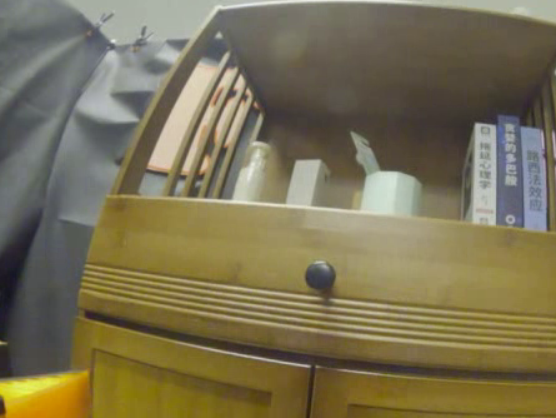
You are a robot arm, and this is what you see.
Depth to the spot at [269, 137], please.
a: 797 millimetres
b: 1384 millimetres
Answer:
a: 797 millimetres
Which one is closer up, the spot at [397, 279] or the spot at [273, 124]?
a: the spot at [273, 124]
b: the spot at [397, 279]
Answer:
b: the spot at [397, 279]
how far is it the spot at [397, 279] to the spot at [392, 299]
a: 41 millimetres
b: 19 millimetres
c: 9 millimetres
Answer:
b: 19 millimetres
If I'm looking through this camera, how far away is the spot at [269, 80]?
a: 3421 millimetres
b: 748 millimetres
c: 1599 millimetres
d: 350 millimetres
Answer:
b: 748 millimetres
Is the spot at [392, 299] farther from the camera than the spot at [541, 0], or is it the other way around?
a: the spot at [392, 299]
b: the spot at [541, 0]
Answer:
b: the spot at [541, 0]
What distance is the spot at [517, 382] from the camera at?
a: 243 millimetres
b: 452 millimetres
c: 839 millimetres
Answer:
a: 243 millimetres
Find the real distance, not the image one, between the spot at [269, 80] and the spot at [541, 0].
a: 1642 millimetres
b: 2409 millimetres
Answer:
b: 2409 millimetres
